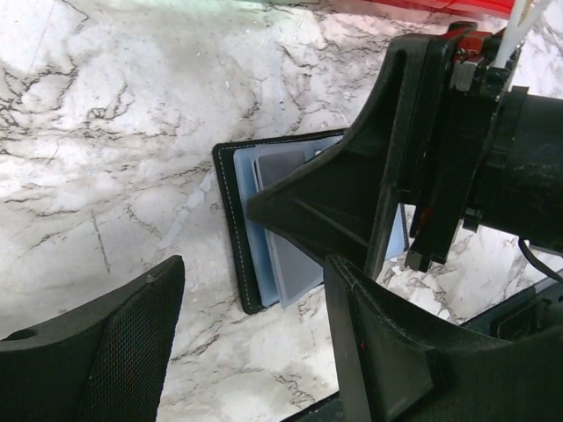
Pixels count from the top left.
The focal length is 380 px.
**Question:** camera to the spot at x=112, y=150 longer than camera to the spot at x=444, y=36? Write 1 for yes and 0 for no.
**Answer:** 1

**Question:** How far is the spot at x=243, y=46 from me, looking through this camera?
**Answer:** 9.3 inches from the camera.

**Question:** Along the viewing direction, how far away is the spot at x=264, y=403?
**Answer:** Maybe 9.5 inches.

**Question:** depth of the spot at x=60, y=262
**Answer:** Roughly 7.0 inches.

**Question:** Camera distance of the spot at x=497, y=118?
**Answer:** Around 5.6 inches.

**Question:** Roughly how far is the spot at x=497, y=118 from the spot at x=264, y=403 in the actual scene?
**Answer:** 8.2 inches or so.

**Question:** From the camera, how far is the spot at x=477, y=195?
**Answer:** About 5.7 inches from the camera.

